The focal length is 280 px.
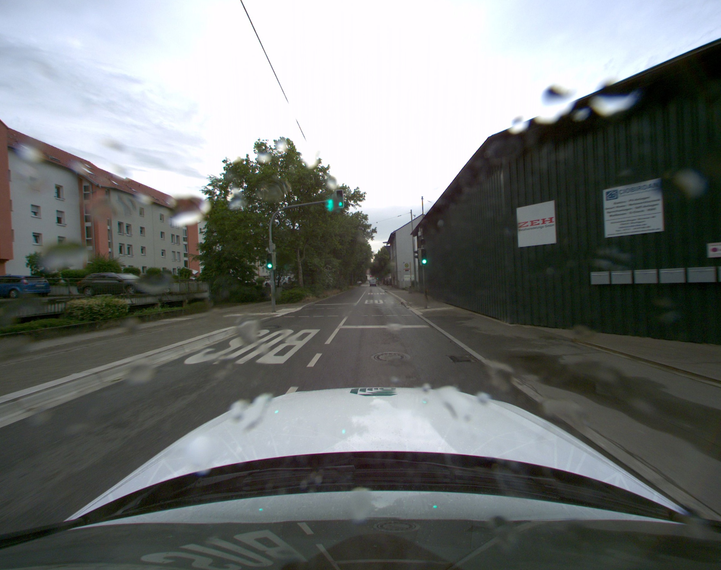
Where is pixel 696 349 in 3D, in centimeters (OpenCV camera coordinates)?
(679, 128, 542)

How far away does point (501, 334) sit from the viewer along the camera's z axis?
7344mm

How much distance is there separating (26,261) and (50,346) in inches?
1129

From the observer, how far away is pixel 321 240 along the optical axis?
29.7 metres

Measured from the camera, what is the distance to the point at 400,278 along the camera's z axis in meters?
50.0

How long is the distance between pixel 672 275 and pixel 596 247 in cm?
154

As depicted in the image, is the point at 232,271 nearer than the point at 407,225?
Yes

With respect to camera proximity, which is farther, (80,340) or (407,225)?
(407,225)

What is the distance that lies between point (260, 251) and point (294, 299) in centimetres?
591

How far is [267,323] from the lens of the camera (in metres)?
11.0

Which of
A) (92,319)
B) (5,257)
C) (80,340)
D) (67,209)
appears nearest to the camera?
(80,340)

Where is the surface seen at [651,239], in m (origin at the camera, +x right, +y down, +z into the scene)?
(6.84, -1.06, 6.32)

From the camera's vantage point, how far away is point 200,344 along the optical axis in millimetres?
7376

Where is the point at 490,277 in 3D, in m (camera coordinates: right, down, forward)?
(4.78, -0.28, 10.03)

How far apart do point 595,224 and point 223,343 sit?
10.2 metres

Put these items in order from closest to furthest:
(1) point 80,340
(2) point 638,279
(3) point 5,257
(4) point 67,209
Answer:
1. (2) point 638,279
2. (1) point 80,340
3. (3) point 5,257
4. (4) point 67,209

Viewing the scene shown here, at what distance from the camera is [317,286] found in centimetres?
2567

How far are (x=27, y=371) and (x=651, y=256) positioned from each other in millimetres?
13042

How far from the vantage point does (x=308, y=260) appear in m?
26.2

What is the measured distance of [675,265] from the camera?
6.05m

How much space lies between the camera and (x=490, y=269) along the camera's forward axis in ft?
33.0

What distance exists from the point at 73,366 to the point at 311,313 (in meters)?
10.1

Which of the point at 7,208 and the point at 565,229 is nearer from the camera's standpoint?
the point at 565,229
